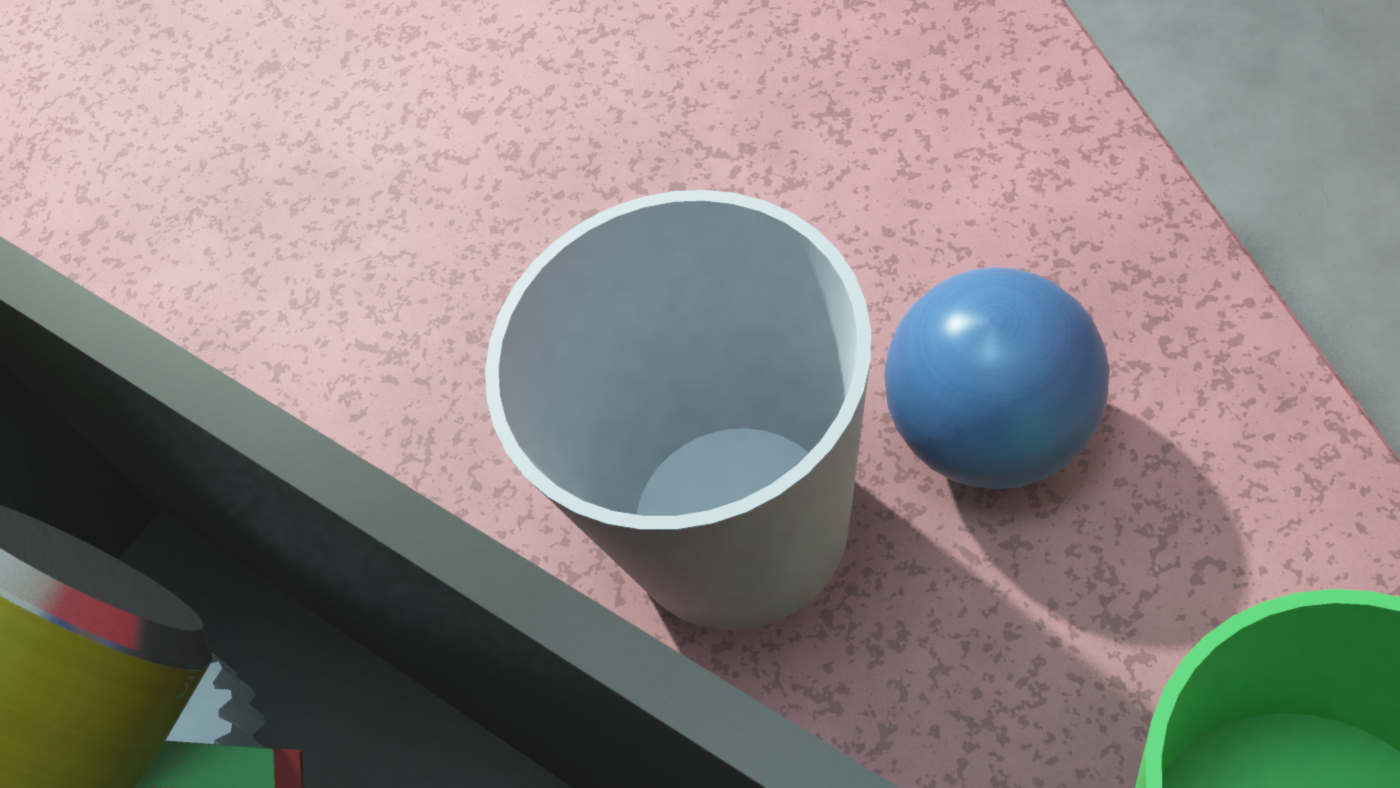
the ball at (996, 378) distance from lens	386 millimetres
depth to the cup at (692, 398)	434 millimetres
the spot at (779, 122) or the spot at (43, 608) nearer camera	The spot at (43, 608)
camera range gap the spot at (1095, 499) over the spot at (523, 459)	74 millimetres
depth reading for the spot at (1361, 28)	1287 millimetres
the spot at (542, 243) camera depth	494 millimetres
